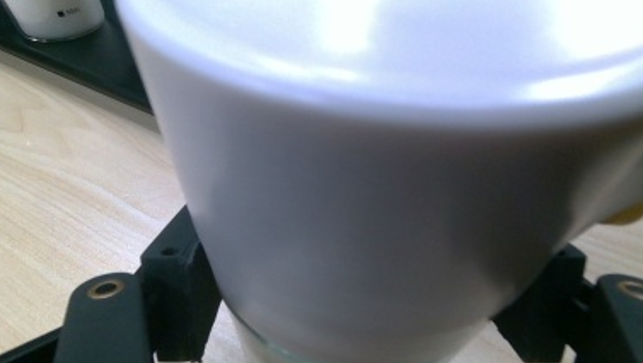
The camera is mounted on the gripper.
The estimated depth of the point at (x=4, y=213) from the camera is 17.1 centimetres.
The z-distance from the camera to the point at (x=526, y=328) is 7.4 centimetres.
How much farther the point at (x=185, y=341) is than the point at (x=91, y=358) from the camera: 2.2 centimetres.
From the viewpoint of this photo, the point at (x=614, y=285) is 6.7 centimetres away.
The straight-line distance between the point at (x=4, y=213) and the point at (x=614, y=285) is 22.9 centimetres.
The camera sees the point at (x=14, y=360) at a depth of 5.9 centimetres.
